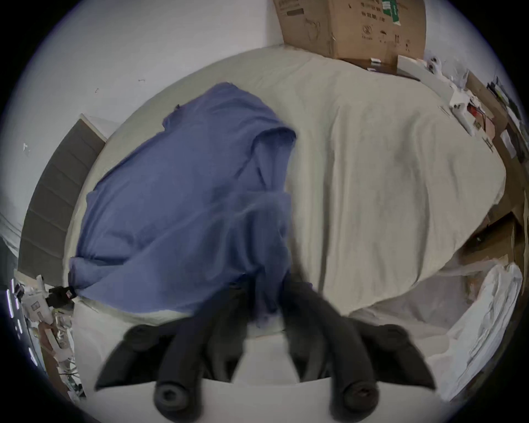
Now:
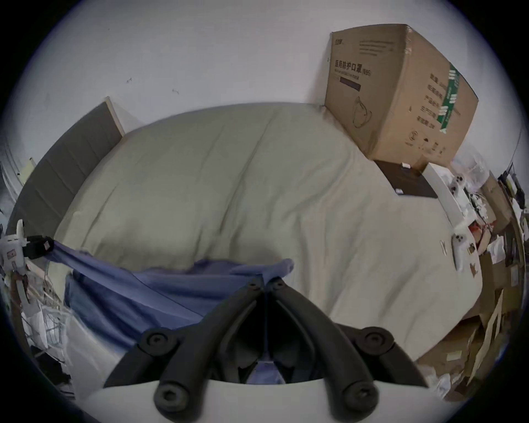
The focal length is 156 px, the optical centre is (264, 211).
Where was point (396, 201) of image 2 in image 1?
[370, 74]
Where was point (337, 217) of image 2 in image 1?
[306, 83]
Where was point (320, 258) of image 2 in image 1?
[297, 105]
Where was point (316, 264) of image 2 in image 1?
[294, 109]
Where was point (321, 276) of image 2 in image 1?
[303, 115]
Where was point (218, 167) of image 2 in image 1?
[188, 100]
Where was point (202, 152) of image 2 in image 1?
[174, 101]
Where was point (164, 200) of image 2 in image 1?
[145, 141]
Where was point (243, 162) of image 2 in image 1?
[210, 88]
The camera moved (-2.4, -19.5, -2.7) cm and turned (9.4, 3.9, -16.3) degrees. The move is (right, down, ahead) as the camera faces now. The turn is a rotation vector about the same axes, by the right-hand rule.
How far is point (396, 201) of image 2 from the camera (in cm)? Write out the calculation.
Same point in image 1: (370, 74)
Lens distortion: too large to triangulate
Depth by eye ≈ 33.2 cm
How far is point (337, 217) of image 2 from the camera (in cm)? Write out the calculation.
Same point in image 1: (306, 83)
Lens distortion: too large to triangulate
Depth by eye ≈ 31.0 cm
